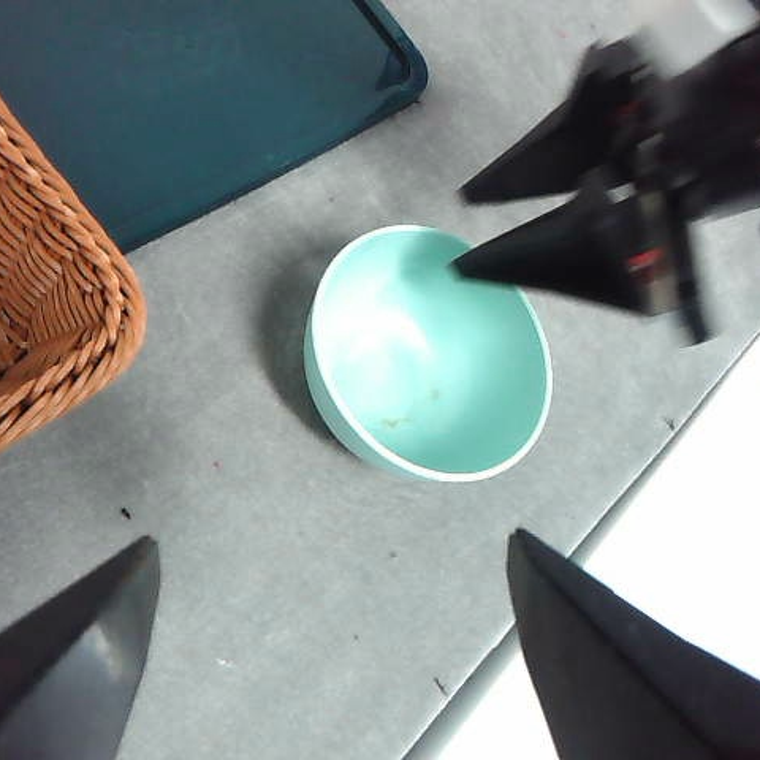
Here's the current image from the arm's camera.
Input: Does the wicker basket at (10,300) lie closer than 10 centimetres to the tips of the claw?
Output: Nope
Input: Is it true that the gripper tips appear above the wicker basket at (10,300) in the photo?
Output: Nope
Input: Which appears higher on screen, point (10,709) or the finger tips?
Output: The finger tips
